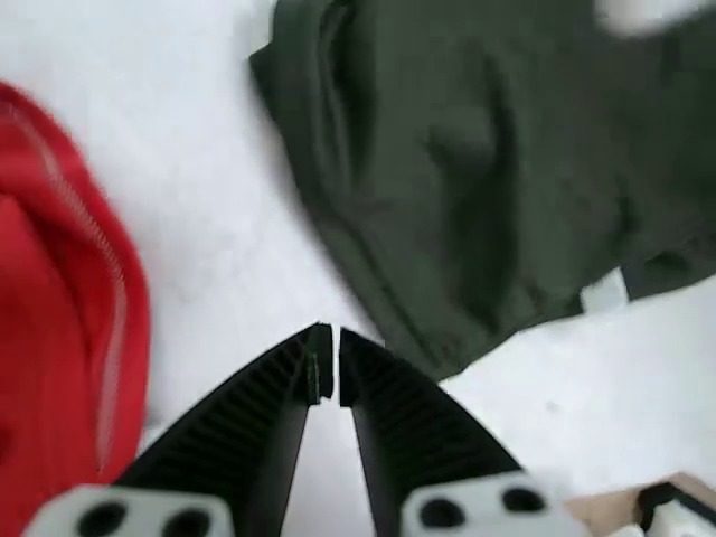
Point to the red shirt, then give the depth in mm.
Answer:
(57, 335), 188 mm

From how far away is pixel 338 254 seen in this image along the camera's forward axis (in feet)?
0.726

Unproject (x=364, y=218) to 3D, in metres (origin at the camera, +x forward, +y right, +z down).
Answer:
(0.215, 0.003, -0.021)

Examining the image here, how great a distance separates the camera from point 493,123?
200 mm

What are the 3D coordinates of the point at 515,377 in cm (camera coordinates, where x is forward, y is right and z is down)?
(22.8, 7.1, 4.9)

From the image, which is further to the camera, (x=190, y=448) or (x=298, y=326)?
(x=298, y=326)

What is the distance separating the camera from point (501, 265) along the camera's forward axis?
0.212 metres

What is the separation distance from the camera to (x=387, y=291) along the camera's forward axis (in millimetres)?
223

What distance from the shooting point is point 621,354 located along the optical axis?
0.220 m

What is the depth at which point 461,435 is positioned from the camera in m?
0.091

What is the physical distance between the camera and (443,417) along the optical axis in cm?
9.6

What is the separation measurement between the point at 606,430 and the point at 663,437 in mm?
25

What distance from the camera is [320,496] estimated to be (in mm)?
257

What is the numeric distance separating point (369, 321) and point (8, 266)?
142 mm

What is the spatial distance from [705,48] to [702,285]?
0.302 ft

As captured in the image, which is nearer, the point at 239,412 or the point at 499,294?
the point at 239,412

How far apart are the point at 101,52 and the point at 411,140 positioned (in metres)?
0.132
